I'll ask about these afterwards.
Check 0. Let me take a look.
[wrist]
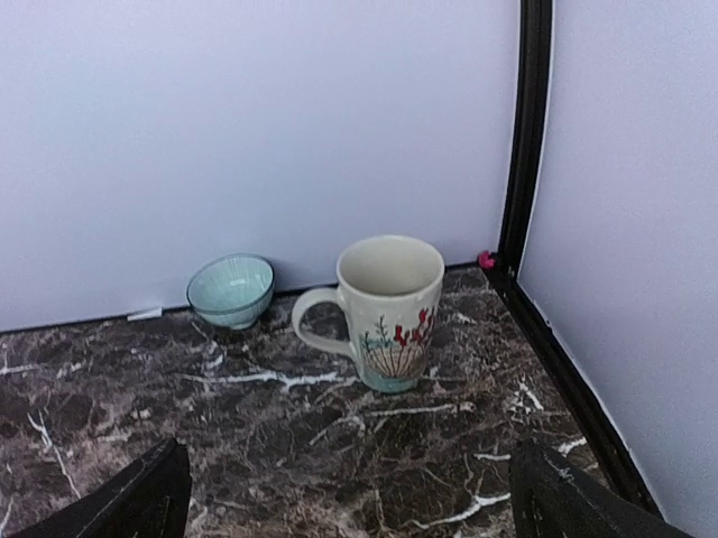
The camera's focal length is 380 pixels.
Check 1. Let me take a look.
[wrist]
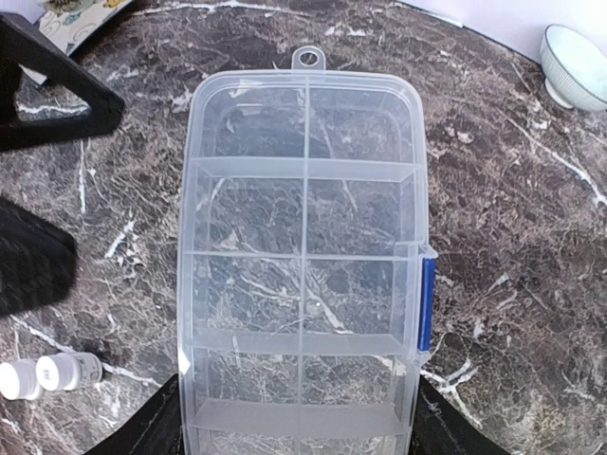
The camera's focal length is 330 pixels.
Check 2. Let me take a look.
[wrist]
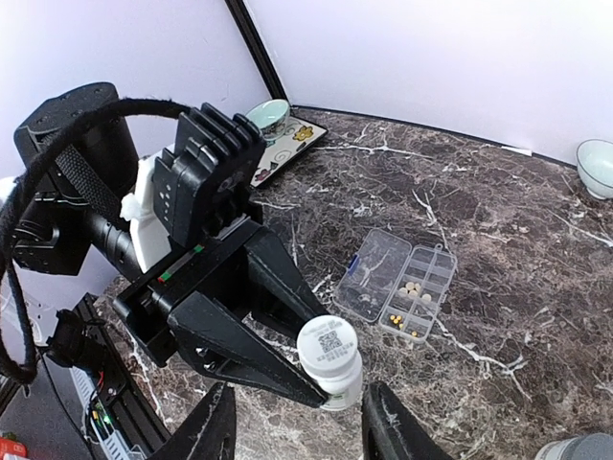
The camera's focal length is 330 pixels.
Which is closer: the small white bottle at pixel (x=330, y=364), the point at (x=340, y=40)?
The small white bottle at pixel (x=330, y=364), it seems.

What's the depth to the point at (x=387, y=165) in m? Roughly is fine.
That's 0.58 metres.

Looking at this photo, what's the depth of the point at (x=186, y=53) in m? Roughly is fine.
Maybe 0.66 metres.

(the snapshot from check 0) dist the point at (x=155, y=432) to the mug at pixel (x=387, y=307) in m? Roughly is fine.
About 0.28 metres.

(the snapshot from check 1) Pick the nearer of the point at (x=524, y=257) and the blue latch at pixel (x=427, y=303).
That would be the blue latch at pixel (x=427, y=303).

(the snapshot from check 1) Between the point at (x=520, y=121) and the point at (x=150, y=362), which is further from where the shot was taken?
It would be the point at (x=520, y=121).

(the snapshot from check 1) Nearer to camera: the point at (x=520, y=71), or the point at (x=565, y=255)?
The point at (x=565, y=255) is the nearer one.

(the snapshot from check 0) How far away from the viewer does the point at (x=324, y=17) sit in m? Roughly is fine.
It's about 0.36 metres away.

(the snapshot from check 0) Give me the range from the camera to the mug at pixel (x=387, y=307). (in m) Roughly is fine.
Roughly 0.30 metres from the viewpoint.

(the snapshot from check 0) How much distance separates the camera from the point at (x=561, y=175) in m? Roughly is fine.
Depth: 0.43 metres.

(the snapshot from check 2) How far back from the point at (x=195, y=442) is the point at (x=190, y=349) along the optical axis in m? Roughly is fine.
The gap is 0.09 metres.

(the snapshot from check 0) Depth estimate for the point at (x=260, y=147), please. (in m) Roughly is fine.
Depth: 0.43 metres.

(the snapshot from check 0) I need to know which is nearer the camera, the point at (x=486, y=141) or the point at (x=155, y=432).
The point at (x=155, y=432) sits closer.

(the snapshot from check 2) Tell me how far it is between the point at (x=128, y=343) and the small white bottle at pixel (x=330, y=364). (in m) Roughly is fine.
It's about 0.53 metres.

